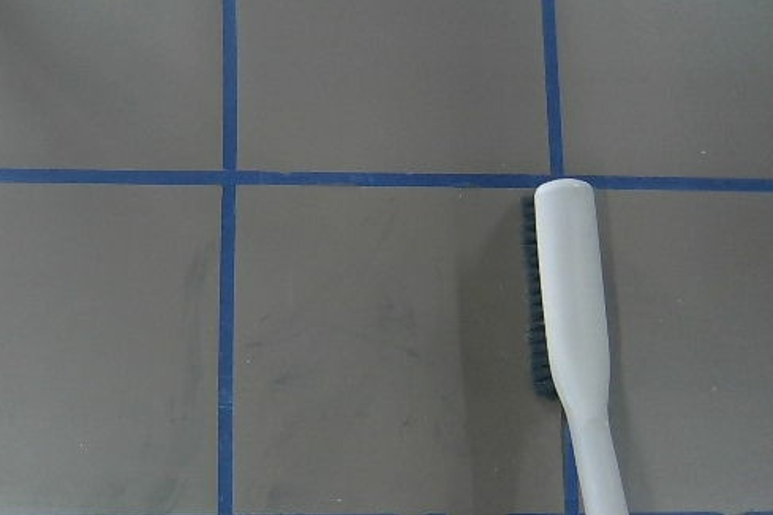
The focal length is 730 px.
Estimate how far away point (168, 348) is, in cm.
50.6
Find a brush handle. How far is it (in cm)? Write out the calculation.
Location: (566, 204)
Edges: (559, 392), (609, 386)
Size in pixels = sqrt((609 - 559)^2 + (392 - 386)^2) = 50 px
Real size ≈ 3.1 cm
Distance from the camera = focal length * real size / size in pixels = 730 * 3.1 / 50 = 45.3 cm
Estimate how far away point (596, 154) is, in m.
0.53
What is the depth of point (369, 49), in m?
0.53
